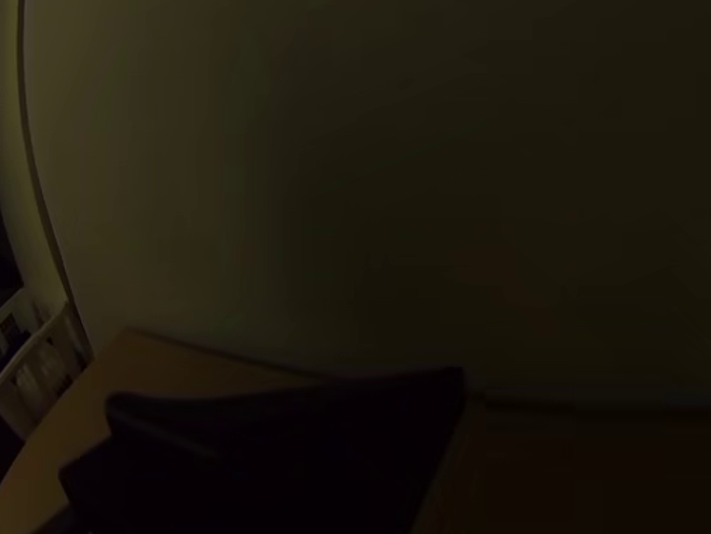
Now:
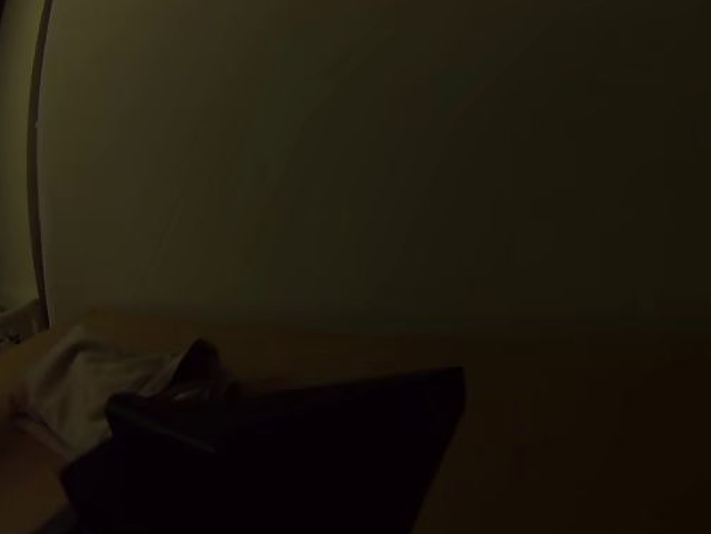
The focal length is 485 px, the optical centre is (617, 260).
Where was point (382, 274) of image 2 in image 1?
[410, 337]
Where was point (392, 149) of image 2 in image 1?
[404, 217]
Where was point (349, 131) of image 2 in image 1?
[351, 193]
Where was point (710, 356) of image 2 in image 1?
out of view
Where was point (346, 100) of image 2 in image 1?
[342, 157]
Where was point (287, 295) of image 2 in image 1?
[314, 344]
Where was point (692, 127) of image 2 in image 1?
out of view
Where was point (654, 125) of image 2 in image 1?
out of view
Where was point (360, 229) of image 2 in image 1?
[380, 295]
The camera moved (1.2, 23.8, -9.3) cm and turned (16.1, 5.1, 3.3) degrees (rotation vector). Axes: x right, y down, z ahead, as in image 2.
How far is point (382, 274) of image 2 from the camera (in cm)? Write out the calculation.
Same point in image 1: (410, 337)
Lens distortion: too large to triangulate
Depth by eye ≈ 56.9 cm
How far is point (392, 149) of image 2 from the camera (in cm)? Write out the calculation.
Same point in image 1: (404, 217)
Lens distortion: too large to triangulate
Depth by eye ≈ 54.2 cm
